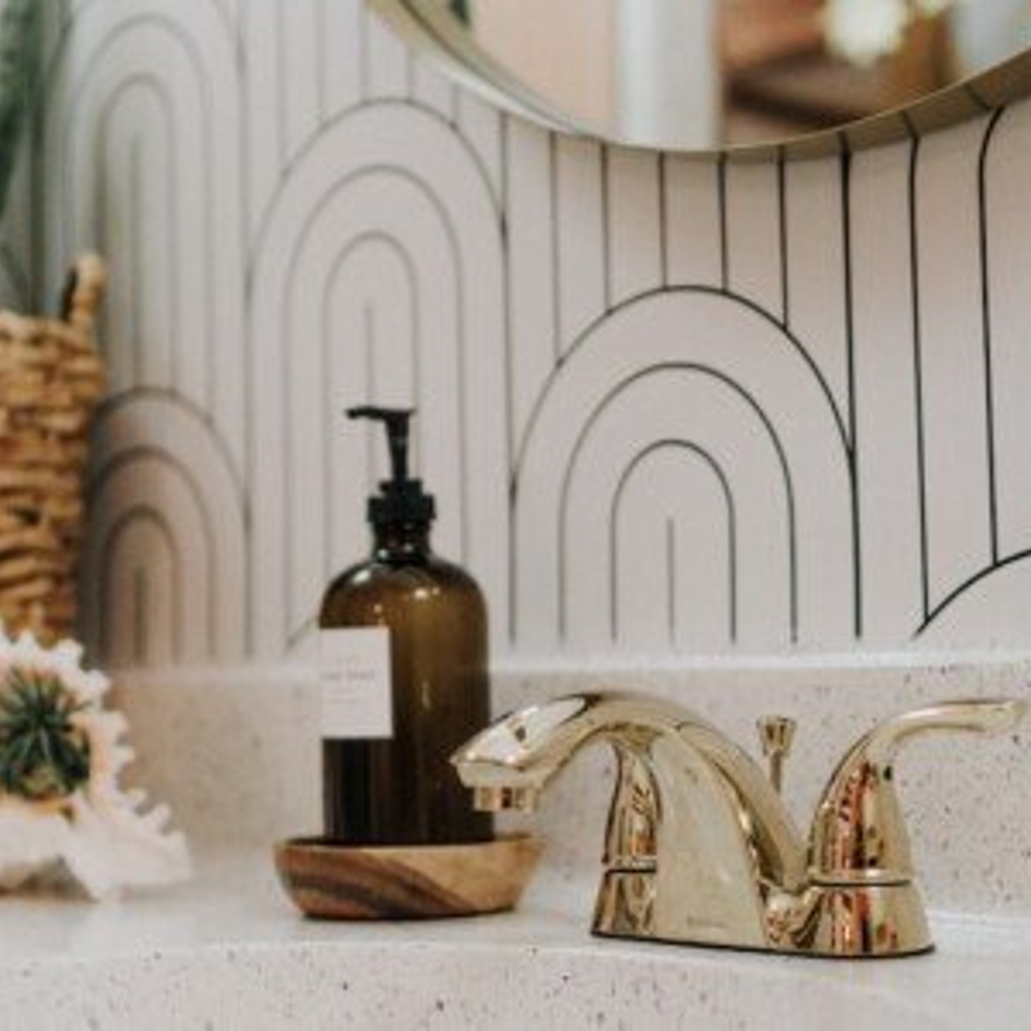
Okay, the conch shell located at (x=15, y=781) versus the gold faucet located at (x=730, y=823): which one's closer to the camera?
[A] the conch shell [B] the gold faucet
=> B
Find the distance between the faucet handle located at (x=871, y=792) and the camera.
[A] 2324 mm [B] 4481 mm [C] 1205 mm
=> C
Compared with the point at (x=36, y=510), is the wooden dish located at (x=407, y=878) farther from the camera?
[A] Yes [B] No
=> B
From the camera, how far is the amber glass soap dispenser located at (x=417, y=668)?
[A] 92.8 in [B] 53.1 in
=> B
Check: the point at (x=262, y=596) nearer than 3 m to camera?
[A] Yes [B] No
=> A
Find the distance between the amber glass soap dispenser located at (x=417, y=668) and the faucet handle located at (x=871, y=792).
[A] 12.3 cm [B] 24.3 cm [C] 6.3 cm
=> B
